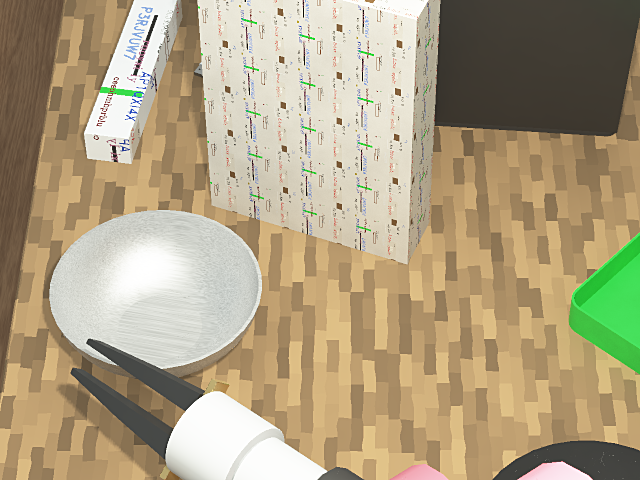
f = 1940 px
What's the distance to the bowl at (x=157, y=290) from the camera position? -> 1.74 meters
Is the spot at pixel (x=188, y=406) set back farther from the camera than the spot at pixel (x=368, y=246)? -> Nope
Depth estimate for the box at (x=132, y=80), please. -> 1.88 meters
Length of the straight line joining the box at (x=132, y=80) and the bowl at (x=157, y=290)? -> 0.25 meters
How far is the spot at pixel (x=115, y=381) from the spot at pixel (x=188, y=406)? -> 0.20 meters
Estimate the camera's range to the spot at pixel (x=109, y=186). -> 1.83 meters
how about the spot at pixel (x=623, y=48), is it farther than 1.1 meters from the camera -> Yep
